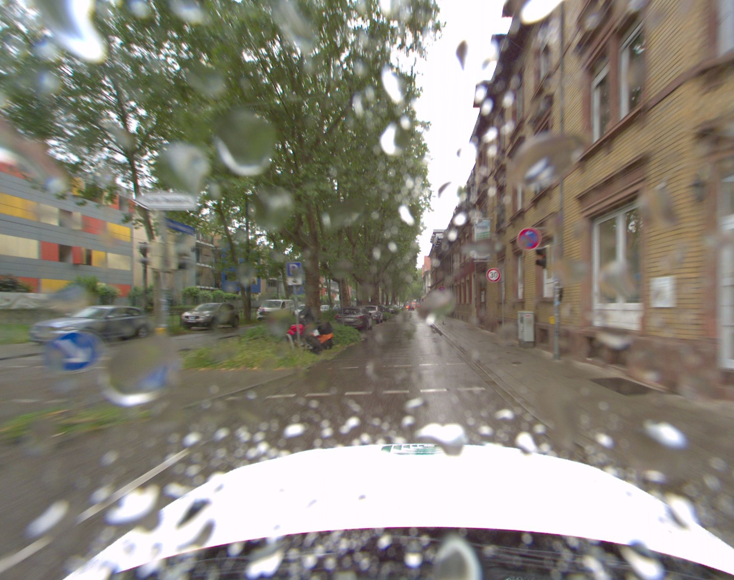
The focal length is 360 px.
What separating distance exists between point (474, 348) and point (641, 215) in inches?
290

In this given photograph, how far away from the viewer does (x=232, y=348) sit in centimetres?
1131

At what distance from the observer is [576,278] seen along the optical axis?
8.60m

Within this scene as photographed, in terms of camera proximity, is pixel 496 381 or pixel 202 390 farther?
pixel 496 381

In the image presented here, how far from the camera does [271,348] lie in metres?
11.9

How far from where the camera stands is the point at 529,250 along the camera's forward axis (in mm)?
9343

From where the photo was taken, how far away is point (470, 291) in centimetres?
2510

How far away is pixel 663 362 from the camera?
529 centimetres

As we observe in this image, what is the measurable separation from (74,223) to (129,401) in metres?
33.6

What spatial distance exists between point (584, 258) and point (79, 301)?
105 feet

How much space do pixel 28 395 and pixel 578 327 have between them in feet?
34.0

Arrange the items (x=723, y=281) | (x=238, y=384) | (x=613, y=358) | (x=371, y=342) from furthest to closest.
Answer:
(x=371, y=342), (x=238, y=384), (x=613, y=358), (x=723, y=281)

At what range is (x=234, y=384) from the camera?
26.5ft

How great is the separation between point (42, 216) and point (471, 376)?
35181mm

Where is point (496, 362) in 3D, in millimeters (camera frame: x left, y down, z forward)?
(-3525, 1924, 9271)

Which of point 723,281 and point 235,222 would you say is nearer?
point 723,281

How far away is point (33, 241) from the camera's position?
2944cm

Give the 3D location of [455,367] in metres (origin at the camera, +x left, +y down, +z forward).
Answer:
(-2.31, 1.97, 9.03)

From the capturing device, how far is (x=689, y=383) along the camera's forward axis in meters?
4.87

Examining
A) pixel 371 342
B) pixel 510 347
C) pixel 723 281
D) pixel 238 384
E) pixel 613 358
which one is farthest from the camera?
pixel 371 342

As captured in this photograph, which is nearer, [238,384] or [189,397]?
[189,397]

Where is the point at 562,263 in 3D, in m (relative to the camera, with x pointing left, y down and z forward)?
(-5.33, -0.71, 9.28)

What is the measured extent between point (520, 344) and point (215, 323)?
9.54 m
